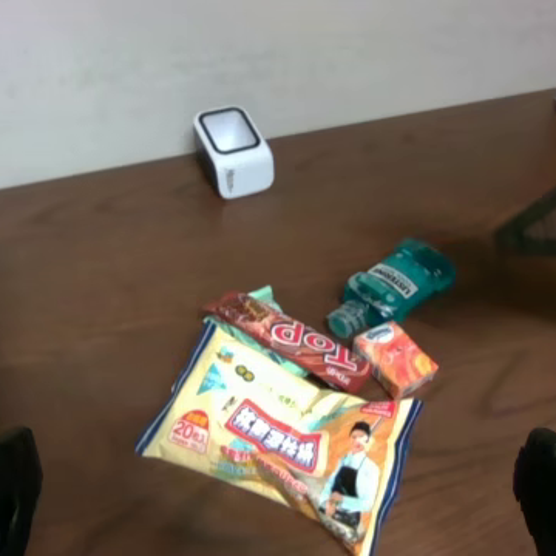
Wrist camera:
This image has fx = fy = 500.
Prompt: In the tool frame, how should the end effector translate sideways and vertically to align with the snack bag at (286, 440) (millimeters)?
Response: You'd move 11 millimeters right and 242 millimeters down.

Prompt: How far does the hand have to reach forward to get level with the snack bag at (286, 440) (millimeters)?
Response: 254 millimeters.

